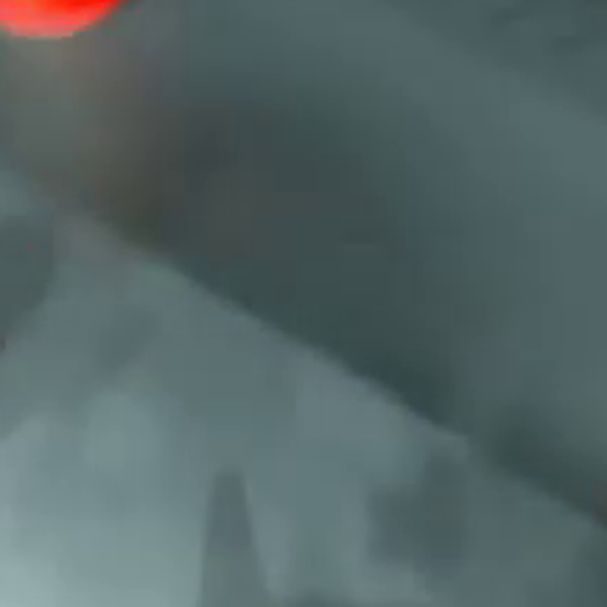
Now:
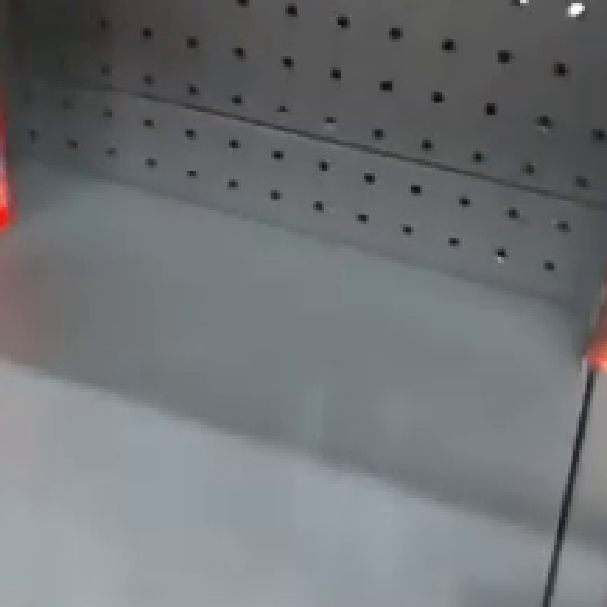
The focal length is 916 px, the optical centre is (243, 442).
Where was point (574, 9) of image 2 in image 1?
out of view
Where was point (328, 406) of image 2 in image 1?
[506, 368]
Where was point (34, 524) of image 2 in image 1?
[106, 477]
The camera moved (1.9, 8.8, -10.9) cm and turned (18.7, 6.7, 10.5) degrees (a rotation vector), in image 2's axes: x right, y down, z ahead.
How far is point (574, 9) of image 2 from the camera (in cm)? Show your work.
Same point in image 1: out of view, so can't triangulate
Estimated depth ≈ 40.6 cm
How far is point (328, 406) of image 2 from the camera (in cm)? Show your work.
Same point in image 1: (506, 368)
Lens distortion: small
Corrected for the turn = (506, 368) rotated by (-18.7, -6.7, -10.5) degrees = (407, 631)
Disparity in y = 631 - 406 = 225 px
Pixels from centre = 631 - 442 = 189 px
Depth = (focal length * move down - pixels from centre * move ahead) / disparity = (916 * 8.8 - 189 * (-10.9)) / 225 = (8060.8 - (-2060.1)) / 225 = 10120.9 / 225 = 45.0 cm
